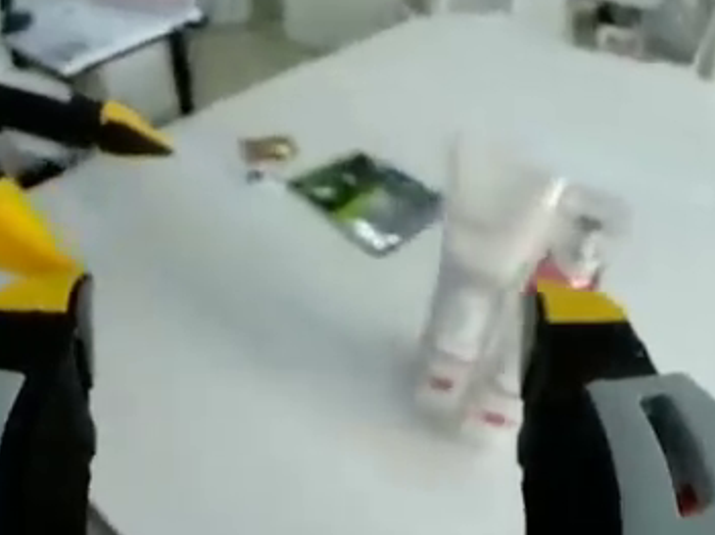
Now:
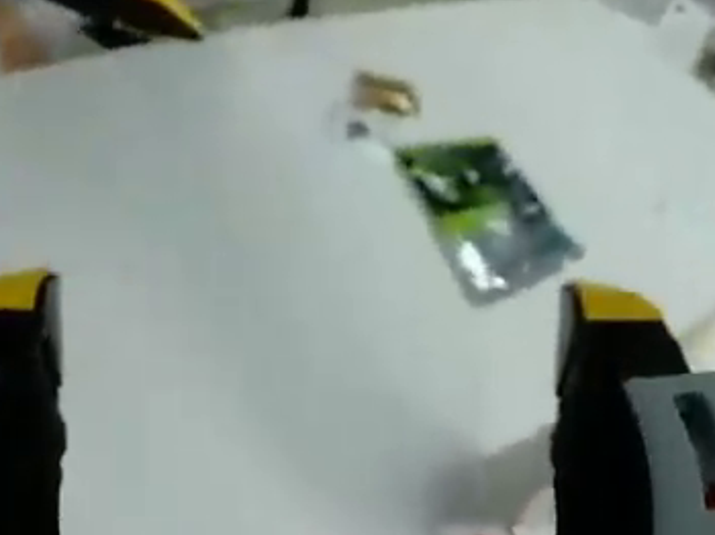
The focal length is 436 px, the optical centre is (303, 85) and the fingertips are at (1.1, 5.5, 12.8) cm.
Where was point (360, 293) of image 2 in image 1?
[288, 275]
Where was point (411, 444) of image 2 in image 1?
[350, 350]
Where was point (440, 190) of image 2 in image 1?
[328, 195]
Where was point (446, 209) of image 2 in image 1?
[336, 206]
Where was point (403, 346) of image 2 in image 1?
[330, 297]
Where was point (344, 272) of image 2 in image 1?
[272, 266]
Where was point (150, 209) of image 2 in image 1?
[118, 271]
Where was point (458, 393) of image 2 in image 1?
[377, 313]
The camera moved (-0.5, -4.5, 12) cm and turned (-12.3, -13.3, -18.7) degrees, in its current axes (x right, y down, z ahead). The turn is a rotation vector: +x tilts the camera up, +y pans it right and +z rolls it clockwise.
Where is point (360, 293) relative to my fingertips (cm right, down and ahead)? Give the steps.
In image 1: (288, 275)
Lens distortion: noticeable, but triangulation still works here
With the camera's turn undone = (288, 275) rotated by (12.3, 13.3, 18.7) degrees = (344, 176)
Parallax in y = 176 − 293 = -117 px
Pixels from centre = 176 − 85 = 91 px
Depth = (focal length × move down − pixels from centre × move ahead) ÷ parallax = (436 × (-4.5) − 91 × 12) ÷ (-117) = (-1962 − 1092) ÷ (-117) = -3054 ÷ (-117) = 26.1 cm
Right of the camera ≈ 3.7 cm
Down from the camera ≈ 13.6 cm
Offset = (right, down, depth) − fingertips = (3.7, 13.6, 26.1) − (1.1, 5.5, 12.8) = (2.6, 8.1, 13.3) cm
Between the fingers? no
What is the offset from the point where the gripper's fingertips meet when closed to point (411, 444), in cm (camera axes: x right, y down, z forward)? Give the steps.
In image 1: (350, 350)
Lens distortion: too large to triangulate
Depth ≈ 17.2 cm
Right of the camera ≈ 5.9 cm
Down from the camera ≈ 19.6 cm
Offset = (right, down, depth) − fingertips = (5.9, 19.6, 17.2) − (1.1, 5.5, 12.8) = (4.8, 14.1, 4.4) cm
Between the fingers? no
